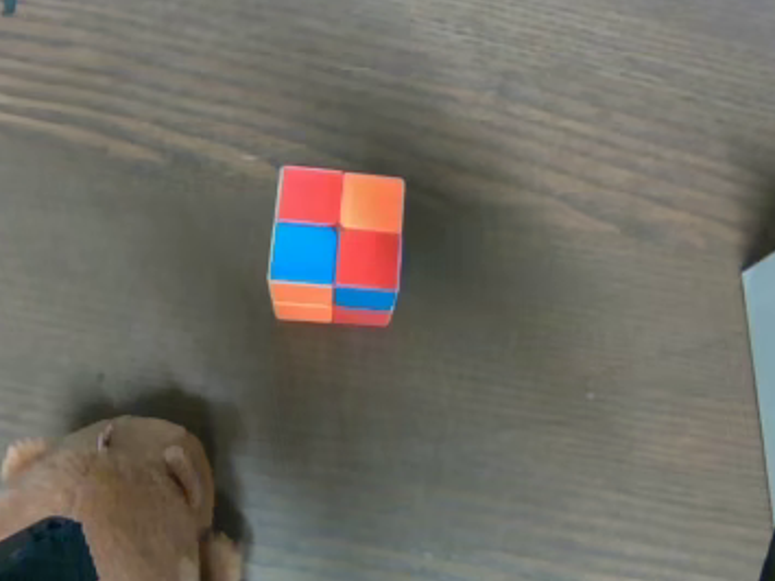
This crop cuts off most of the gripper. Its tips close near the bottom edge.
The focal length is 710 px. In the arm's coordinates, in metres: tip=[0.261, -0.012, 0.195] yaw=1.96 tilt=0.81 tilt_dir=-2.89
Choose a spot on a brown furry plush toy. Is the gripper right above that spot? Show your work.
Brown furry plush toy: pixel (121, 479)
Where the gripper would land: (338, 557)
Offset right in the image ~ -0.071 m
Offset up in the image ~ 0.022 m
Image right, in the arm's axes = (cos(yaw), sin(yaw)) = (cos(1.96), sin(1.96)) = (-0.379, 0.925)
Image up, in the arm's axes = (-sin(yaw), cos(yaw)) = (-0.925, -0.379)
Move = offset right * image right + offset up * image up = -0.071 * (-0.379, 0.925) + 0.022 * (-0.925, -0.379) = (0.007, -0.074) m
New position = tip + move = (0.261, -0.012) + (0.007, -0.074) = (0.268, -0.086) m
Distance to move = sqrt(0.007**2 + (-0.074)**2) = 0.074 m
Lined up (within 0.02 m)? 0.074 >= 0.02, so no
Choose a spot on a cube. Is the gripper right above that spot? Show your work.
Cube: pixel (339, 208)
Where the gripper would land: (338, 557)
Offset right in the image ~ -0.009 m
Offset up in the image ~ 0.129 m
Image right, in the arm's axes = (cos(yaw), sin(yaw)) = (cos(1.96), sin(1.96)) = (-0.379, 0.925)
Image up, in the arm's axes = (-sin(yaw), cos(yaw)) = (-0.925, -0.379)
Move = offset right * image right + offset up * image up = -0.009 * (-0.379, 0.925) + 0.129 * (-0.925, -0.379) = (-0.116, -0.057) m
New position = tip + move = (0.261, -0.012) + (-0.116, -0.057) = (0.145, -0.069) m
Distance to move = sqrt((-0.116)**2 + (-0.057)**2) = 0.129 m
Lined up (within 0.02 m)? 0.129 >= 0.02, so no
